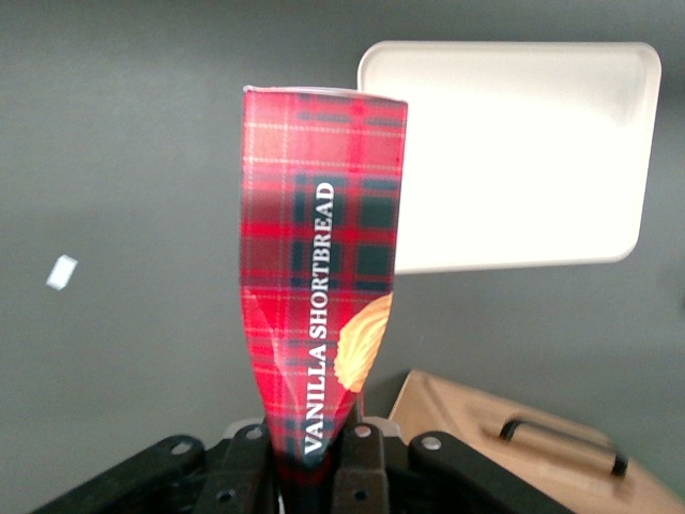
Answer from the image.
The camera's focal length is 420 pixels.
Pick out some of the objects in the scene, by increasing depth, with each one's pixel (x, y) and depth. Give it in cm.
- small white paper piece: [64, 267], 48.1 cm
- white rectangular tray: [517, 154], 51.4 cm

